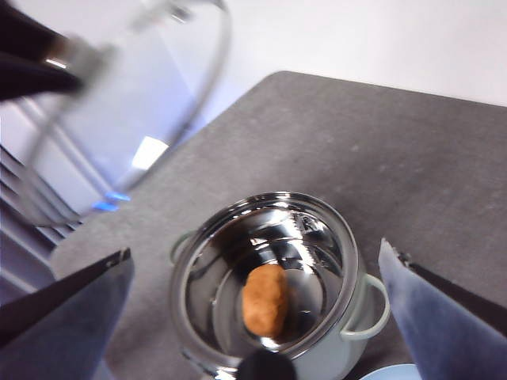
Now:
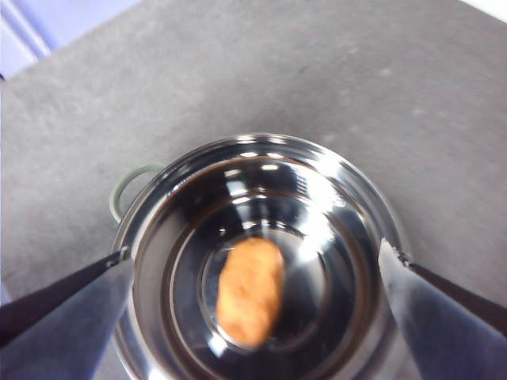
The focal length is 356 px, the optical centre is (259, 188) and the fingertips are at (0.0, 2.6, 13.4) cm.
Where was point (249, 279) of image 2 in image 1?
[260, 286]
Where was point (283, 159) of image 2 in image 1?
[266, 209]
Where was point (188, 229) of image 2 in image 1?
[226, 271]
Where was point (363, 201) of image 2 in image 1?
[321, 216]
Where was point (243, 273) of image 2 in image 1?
[257, 283]
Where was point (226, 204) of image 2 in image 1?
[251, 252]
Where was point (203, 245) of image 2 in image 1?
[239, 280]
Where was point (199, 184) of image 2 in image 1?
[226, 239]
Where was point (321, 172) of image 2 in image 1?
[286, 208]
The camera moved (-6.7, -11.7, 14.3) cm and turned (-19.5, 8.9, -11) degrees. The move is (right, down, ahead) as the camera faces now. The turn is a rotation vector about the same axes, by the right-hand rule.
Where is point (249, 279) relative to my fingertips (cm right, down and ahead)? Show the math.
Same point in image 1: (260, 286)
Lens distortion: small
With the camera's turn undone = (260, 286) rotated by (19.5, -8.9, 11) degrees = (198, 157)
Disparity in y = 157 - 279 = -122 px
Pixels from centre = 157 - 188 = -31 px
Depth = (focal length · move down - pixels from centre · move ahead) / disparity = (356 · (-11.7) - (-31) · 14.3) / (-122) = (-4165.2 - (-443.3)) / (-122) = -3721.9 / (-122) = 30.5 cm
Right of the camera = (x - centre x) · depth / focal length = (249 - 259) · 30.5 / 356 = -0.9 cm
Down from the camera = (y - centre y) · depth / focal length = (279 - 188) · 30.5 / 356 = 7.8 cm
Offset = (right, down, depth) - fingertips = (-0.9, 7.8, 30.5) - (0.0, 2.6, 13.4) = (-0.9, 5.2, 17.1) cm
Between the fingers? no
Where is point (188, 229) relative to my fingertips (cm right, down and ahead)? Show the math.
Same point in image 1: (226, 271)
Lens distortion: small
With the camera's turn undone = (226, 271) rotated by (19.5, -8.9, 11) degrees = (166, 136)
Disparity in y = 136 - 229 = -93 px
Pixels from centre = 136 - 188 = -52 px
Depth = (focal length · move down - pixels from centre · move ahead) / disparity = (356 · (-11.7) - (-52) · 14.3) / (-93) = (-4165.2 - (-743.6)) / (-93) = -3421.6 / (-93) = 36.8 cm
Right of the camera = (x - centre x) · depth / focal length = (188 - 259) · 36.8 / 356 = -7.3 cm
Down from the camera = (y - centre y) · depth / focal length = (229 - 188) · 36.8 / 356 = 4.2 cm
Offset = (right, down, depth) - fingertips = (-7.3, 4.2, 36.8) - (0.0, 2.6, 13.4) = (-7.3, 1.6, 23.4) cm
Between the fingers? no
